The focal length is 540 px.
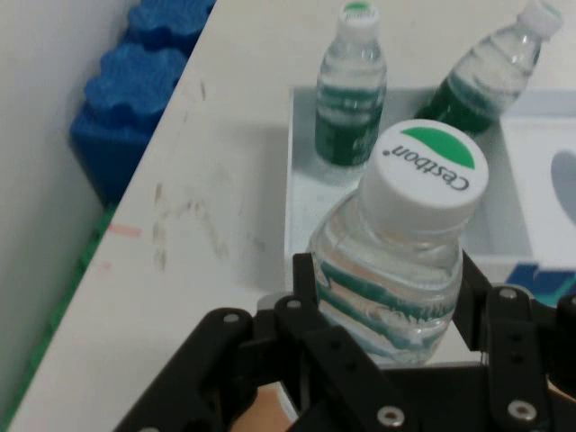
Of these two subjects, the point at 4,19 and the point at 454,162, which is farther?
the point at 4,19

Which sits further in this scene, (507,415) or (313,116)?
(313,116)

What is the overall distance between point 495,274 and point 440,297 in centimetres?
30.0

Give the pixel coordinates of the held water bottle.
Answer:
(397,269)

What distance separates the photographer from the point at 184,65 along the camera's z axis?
71.4cm

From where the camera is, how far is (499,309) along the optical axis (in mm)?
142

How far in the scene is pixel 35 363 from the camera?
68.8 cm

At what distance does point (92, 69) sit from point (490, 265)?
584mm

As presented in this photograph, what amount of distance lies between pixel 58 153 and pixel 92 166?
0.064 metres

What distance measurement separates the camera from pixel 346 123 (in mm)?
474

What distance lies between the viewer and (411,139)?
0.152 metres

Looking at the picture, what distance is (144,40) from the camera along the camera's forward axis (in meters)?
0.772

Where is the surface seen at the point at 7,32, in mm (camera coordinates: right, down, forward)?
(-298, -194, 583)

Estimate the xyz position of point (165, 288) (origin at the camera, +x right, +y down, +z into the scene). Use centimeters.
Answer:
(-11.2, 6.7, 49.6)

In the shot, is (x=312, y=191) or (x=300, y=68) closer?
(x=312, y=191)

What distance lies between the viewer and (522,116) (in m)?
0.516

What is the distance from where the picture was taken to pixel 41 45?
0.640 meters

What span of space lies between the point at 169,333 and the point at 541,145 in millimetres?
366
